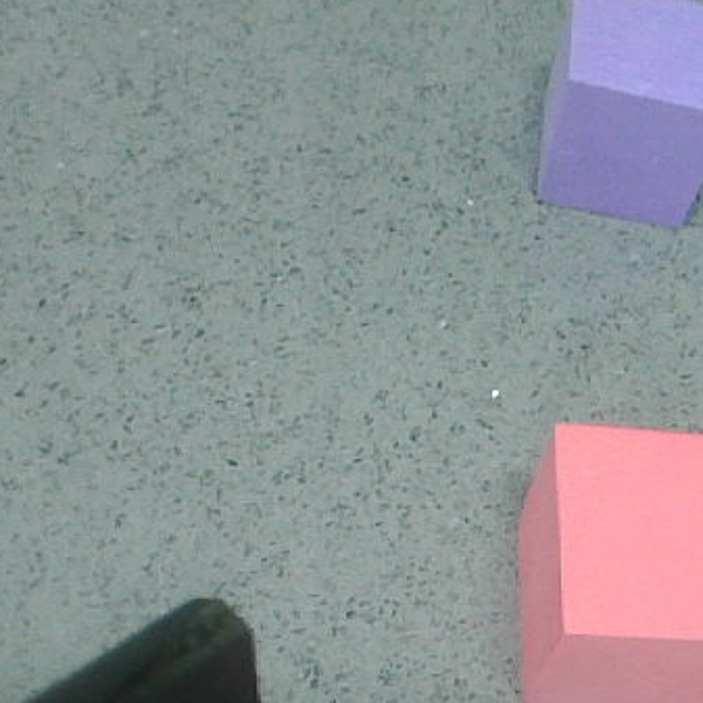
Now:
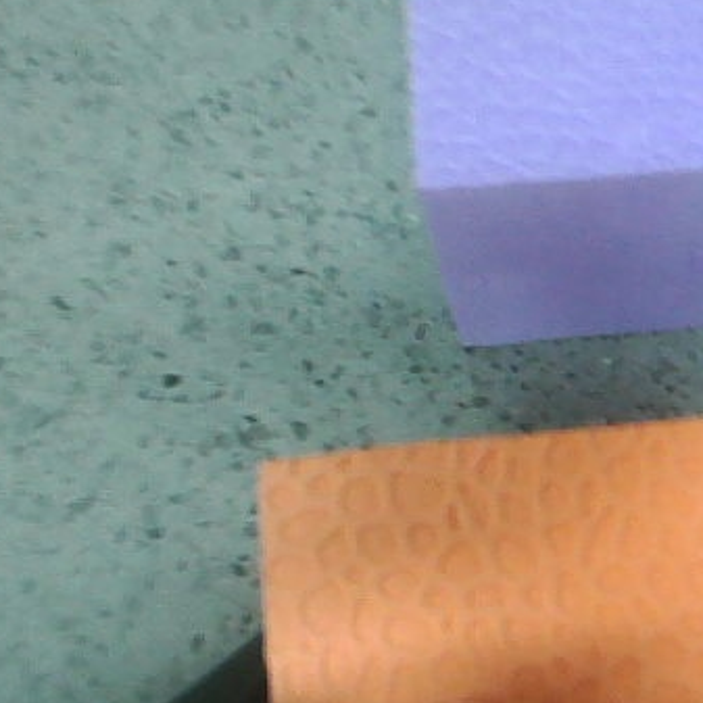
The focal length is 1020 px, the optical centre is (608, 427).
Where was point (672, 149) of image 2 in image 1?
[659, 96]
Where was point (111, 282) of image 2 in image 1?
[384, 138]
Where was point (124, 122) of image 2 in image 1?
[399, 85]
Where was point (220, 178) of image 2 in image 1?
[438, 116]
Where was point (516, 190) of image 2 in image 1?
[602, 95]
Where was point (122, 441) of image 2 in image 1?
[380, 194]
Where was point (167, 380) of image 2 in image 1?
[404, 178]
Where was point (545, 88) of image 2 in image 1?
[618, 69]
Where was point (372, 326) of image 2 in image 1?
[497, 184]
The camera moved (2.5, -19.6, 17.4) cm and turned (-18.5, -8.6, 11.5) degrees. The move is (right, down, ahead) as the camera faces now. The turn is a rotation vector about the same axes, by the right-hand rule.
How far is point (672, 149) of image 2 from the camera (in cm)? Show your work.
Same point in image 1: (659, 96)
Lens distortion: small
With the camera's turn undone = (659, 96) rotated by (18.5, 8.6, -11.5) degrees = (720, -357)
Disparity in y = -357 - 149 = -506 px
Pixels from centre = -357 - 427 = -784 px
Depth = (focal length * move down - pixels from centre * move ahead) / disparity = (1020 * (-19.6) - (-784) * 17.4) / (-506) = (-19992 - (-13641.6)) / (-506) = -6350.4 / (-506) = 12.6 cm
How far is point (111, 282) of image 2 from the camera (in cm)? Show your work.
Same point in image 1: (384, 138)
Lens distortion: small
With the camera's turn undone = (384, 138) rotated by (18.5, 8.6, -11.5) degrees = (424, -207)
Disparity in y = -207 - 282 = -489 px
Pixels from centre = -207 - 427 = -634 px
Depth = (focal length * move down - pixels from centre * move ahead) / disparity = (1020 * (-19.6) - (-634) * 17.4) / (-489) = (-19992 - (-11031.6)) / (-489) = -8960.4 / (-489) = 18.3 cm
